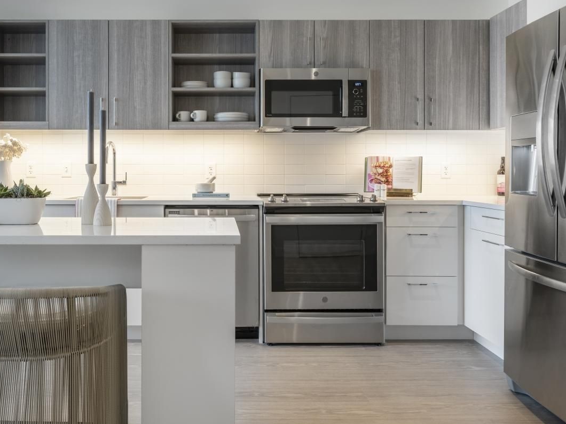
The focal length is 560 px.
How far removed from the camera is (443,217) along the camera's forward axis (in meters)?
3.71

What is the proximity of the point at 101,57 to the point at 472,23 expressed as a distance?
2584mm

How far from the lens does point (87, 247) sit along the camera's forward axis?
184cm

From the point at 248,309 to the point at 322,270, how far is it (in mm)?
540

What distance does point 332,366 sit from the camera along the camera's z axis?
3221 mm

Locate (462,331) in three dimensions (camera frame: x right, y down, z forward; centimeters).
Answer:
(117, 78, 382)

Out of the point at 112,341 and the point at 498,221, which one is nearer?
the point at 112,341

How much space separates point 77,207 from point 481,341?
2693mm

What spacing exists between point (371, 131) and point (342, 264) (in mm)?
1140

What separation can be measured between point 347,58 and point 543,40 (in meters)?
1.68

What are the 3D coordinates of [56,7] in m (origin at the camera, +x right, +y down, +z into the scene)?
(-1.67, -1.51, 3.98)

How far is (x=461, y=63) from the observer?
4.00 metres

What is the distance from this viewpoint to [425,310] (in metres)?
3.73

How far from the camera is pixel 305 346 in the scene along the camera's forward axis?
3595 millimetres

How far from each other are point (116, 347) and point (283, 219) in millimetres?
2062

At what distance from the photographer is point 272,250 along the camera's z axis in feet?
11.7

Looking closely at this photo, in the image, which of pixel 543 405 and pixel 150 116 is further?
pixel 150 116

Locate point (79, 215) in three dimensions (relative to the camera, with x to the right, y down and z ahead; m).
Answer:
(-1.29, 0.02, 3.46)

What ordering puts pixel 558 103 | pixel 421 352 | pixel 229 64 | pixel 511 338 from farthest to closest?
1. pixel 229 64
2. pixel 421 352
3. pixel 511 338
4. pixel 558 103

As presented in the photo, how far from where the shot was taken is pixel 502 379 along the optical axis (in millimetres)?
3069

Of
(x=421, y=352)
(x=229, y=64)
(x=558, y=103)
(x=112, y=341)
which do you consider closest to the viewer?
(x=112, y=341)

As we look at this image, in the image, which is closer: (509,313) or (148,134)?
(509,313)

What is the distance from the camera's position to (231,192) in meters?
4.24
